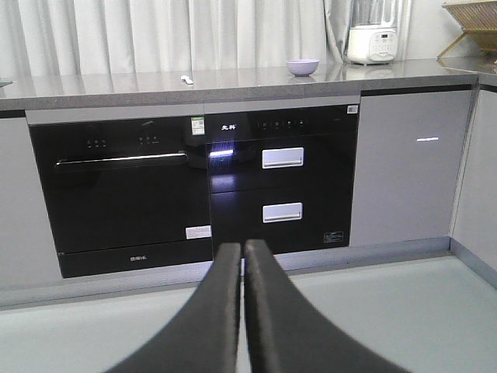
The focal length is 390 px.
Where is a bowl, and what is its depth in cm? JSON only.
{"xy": [300, 67], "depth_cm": 152.4}
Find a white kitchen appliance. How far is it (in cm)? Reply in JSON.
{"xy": [373, 40], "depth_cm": 179.8}
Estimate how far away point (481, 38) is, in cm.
194.4
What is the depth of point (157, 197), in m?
1.464
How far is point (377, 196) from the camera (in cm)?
161.7
